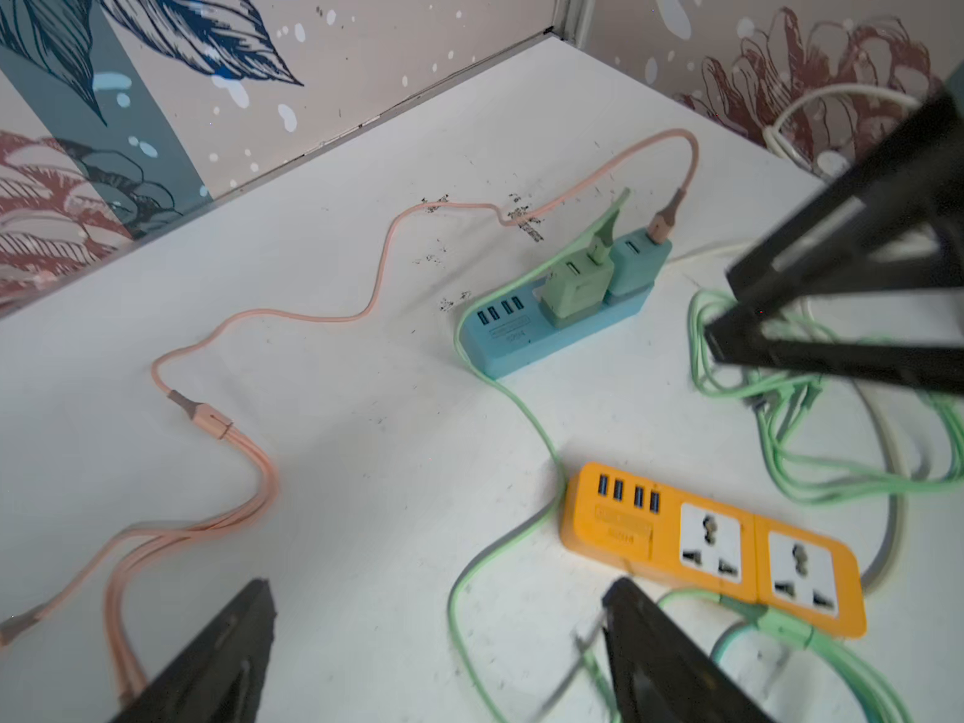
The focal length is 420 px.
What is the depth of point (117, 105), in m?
0.365
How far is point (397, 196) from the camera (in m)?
0.434
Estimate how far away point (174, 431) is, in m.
0.312
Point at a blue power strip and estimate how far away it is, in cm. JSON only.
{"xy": [508, 337], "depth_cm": 31.2}
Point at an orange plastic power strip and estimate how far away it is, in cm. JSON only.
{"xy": [677, 537], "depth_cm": 24.6}
